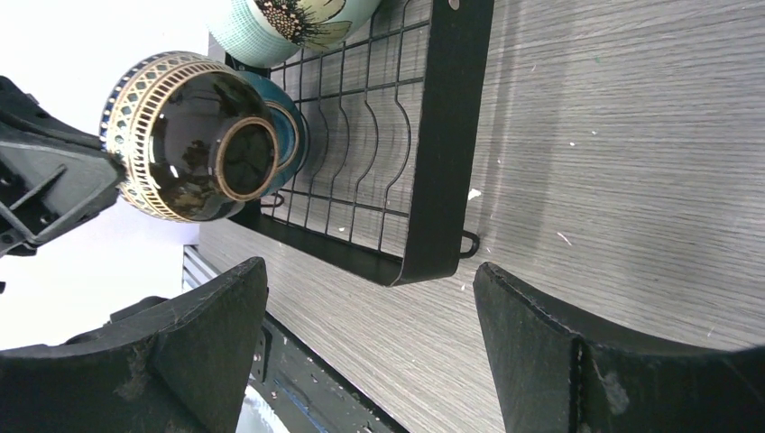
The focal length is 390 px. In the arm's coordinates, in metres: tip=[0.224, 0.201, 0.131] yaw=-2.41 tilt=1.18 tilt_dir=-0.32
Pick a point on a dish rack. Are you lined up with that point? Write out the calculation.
Dish rack: pixel (367, 211)
Spot straight below the gripper: (530, 259)
Offset right in the image ~ -0.147 m
Offset up in the image ~ 0.037 m
Image right, in the arm's axes = (cos(yaw), sin(yaw)) = (cos(-2.41), sin(-2.41)) = (-0.744, -0.668)
Image up, in the arm's axes = (-sin(yaw), cos(yaw)) = (0.668, -0.744)
Move = offset right * image right + offset up * image up = -0.147 * (-0.744, -0.668) + 0.037 * (0.668, -0.744) = (0.134, 0.071) m
Target = tip + move = (0.224, 0.201) + (0.134, 0.071) = (0.358, 0.272) m
Distance to move = sqrt(0.134**2 + 0.071**2) = 0.152 m
Lined up (within 0.02 m)? 0.152 >= 0.02, so no
